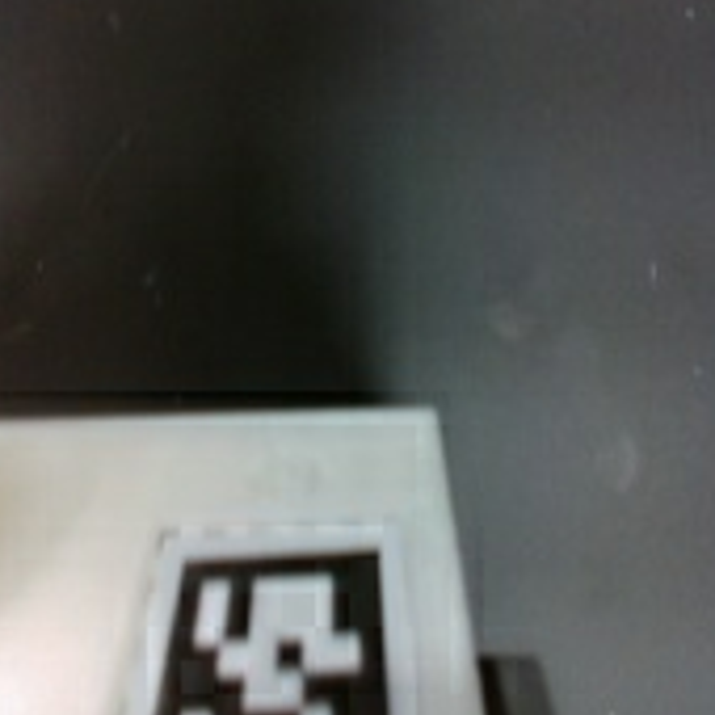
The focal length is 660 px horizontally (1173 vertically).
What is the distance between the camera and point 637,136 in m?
0.123

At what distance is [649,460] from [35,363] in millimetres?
126

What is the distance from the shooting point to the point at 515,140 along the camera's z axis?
12.3cm

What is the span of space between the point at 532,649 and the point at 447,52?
8.0 centimetres

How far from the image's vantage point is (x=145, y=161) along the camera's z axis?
122 millimetres

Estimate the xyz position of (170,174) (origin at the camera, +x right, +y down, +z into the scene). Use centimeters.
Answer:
(-3.5, -1.9, 12.3)

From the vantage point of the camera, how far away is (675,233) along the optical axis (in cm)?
12.9

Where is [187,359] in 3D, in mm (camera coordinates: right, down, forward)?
(-34, 0, 132)

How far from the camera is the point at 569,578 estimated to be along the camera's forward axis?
0.487 ft

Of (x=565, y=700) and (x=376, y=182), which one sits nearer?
(x=376, y=182)

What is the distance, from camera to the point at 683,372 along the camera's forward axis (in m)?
0.136

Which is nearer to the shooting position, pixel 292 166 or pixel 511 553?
pixel 292 166

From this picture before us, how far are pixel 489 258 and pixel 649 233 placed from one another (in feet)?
0.101

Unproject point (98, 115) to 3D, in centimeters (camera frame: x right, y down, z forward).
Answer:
(-4.7, -2.5, 12.0)

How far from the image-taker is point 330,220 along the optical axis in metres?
0.126

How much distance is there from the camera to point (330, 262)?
128mm

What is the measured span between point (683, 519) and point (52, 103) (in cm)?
13.6

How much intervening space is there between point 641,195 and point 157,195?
0.091m

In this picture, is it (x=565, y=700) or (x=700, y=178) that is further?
(x=565, y=700)

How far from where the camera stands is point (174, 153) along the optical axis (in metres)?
0.122

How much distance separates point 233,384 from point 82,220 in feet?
0.109
